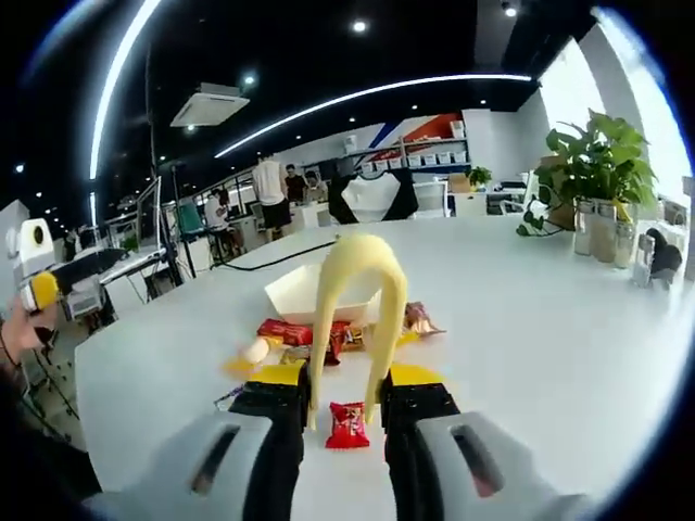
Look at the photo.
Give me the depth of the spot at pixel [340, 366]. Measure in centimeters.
approximately 22.2 cm
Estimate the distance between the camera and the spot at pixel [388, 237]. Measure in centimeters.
approximately 77.5 cm
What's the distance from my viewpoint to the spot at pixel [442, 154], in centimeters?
approximately 401.9 cm
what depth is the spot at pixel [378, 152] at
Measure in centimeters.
approximately 473.1 cm
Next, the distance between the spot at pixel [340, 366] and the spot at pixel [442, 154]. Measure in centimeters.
approximately 484.5 cm
